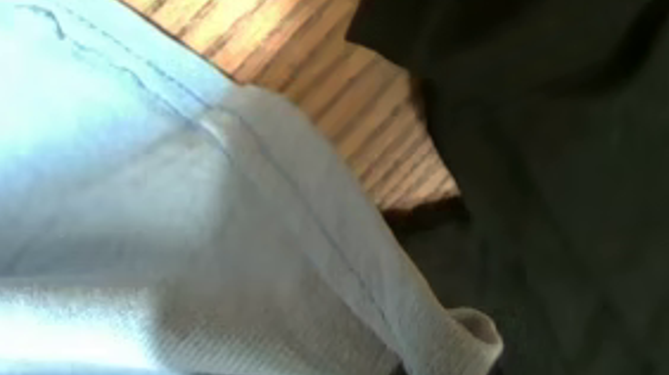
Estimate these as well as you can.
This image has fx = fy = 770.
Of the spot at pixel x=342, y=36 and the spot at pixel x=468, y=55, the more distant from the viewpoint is the spot at pixel x=342, y=36.
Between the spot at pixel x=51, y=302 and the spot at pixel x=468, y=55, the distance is 115 mm.
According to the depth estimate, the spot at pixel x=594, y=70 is 181 mm from the camera.
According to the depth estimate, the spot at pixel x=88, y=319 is 197 mm from the camera.
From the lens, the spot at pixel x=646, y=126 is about 188 mm away.
